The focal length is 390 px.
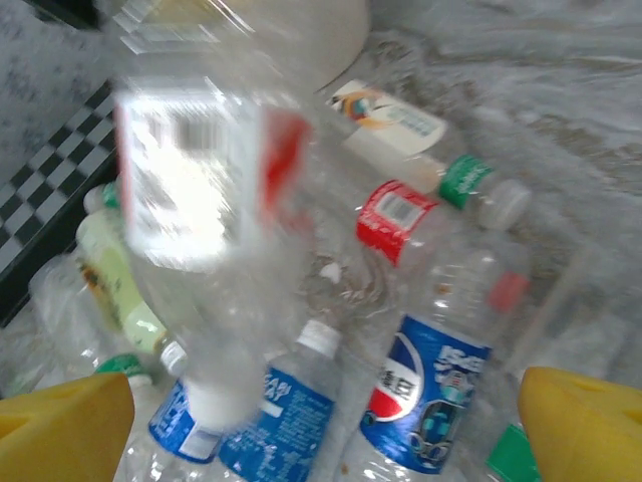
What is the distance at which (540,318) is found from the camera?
0.926ft

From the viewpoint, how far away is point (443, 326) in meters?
0.222

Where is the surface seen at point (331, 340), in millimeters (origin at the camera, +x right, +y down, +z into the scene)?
(7, 74, 292)

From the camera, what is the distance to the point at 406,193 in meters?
0.304

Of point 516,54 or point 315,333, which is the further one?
point 516,54

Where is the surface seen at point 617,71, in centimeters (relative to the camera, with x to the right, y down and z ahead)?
(26.9, -15.4, 35.3)

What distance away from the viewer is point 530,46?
1.322 ft

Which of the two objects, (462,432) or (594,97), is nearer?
(462,432)

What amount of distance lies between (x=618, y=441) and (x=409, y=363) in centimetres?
16.3

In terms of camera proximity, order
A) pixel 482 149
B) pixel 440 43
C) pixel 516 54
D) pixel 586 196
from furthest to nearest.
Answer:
pixel 440 43 > pixel 516 54 > pixel 482 149 > pixel 586 196

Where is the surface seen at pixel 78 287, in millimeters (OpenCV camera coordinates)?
(-243, 46, 387)

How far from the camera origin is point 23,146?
0.619 meters

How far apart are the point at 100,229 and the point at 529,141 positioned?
1.416ft

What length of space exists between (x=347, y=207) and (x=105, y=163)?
33.8cm

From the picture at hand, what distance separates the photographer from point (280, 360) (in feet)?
0.932

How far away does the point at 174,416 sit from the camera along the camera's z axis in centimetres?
28.3

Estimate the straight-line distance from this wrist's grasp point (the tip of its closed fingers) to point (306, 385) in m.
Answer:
0.186

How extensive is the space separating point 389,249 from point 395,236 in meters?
0.012

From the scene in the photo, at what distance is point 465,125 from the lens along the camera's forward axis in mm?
385

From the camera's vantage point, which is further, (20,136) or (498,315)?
(20,136)

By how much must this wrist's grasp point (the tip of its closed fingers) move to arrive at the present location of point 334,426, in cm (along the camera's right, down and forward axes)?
(0.8, 10.6, 20.5)

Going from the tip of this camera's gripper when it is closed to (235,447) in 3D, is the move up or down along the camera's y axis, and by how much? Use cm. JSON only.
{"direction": "down", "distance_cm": 9.9}

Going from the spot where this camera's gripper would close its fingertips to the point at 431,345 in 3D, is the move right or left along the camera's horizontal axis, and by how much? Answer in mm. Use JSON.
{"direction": "right", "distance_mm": 60}

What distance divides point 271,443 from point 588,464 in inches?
8.50

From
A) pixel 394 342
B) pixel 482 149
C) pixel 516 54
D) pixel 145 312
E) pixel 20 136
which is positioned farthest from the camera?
pixel 20 136

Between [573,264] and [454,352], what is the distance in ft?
0.472

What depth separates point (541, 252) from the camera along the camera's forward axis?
304 millimetres
